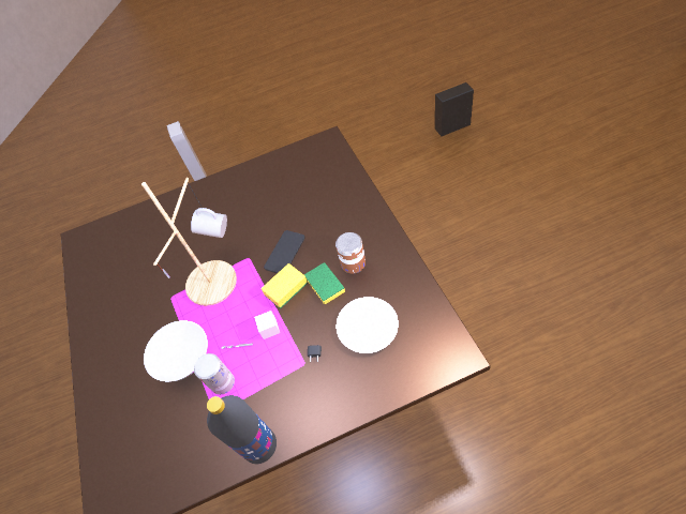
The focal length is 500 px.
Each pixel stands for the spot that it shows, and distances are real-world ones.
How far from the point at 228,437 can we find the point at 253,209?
83.8 centimetres

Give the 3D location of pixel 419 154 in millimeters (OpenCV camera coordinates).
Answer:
(421, -562, 2732)

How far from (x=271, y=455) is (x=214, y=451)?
146 millimetres

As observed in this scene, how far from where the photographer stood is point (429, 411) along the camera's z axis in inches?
76.52

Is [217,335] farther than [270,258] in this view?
No

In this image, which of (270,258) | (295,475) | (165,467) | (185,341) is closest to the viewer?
(165,467)

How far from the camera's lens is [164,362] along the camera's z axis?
4.468 feet

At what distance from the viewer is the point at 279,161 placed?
1.76 m

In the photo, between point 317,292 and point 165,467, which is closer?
point 165,467

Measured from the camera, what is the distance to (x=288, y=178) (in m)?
1.71

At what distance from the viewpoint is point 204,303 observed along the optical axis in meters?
1.45

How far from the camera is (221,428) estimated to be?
983mm

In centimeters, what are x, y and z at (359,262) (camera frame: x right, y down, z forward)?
(4.7, 1.7, 141.4)

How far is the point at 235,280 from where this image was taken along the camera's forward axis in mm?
1481

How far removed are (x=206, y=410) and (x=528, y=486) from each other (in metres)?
1.19

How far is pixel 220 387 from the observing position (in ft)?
4.11

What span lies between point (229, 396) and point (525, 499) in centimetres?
124.7
